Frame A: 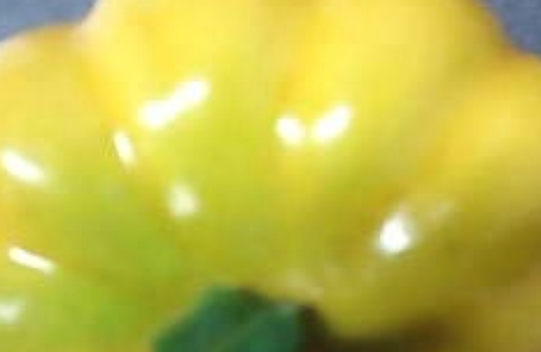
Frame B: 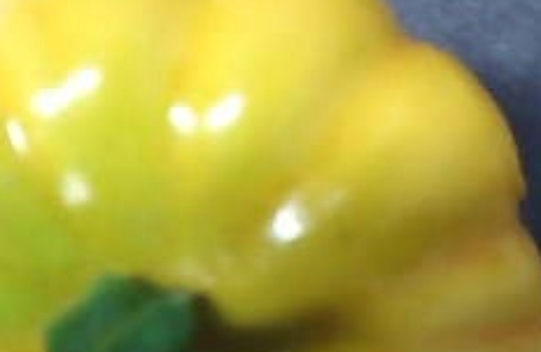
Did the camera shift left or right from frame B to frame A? left
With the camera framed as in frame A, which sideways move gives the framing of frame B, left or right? right
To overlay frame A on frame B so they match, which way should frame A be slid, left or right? left
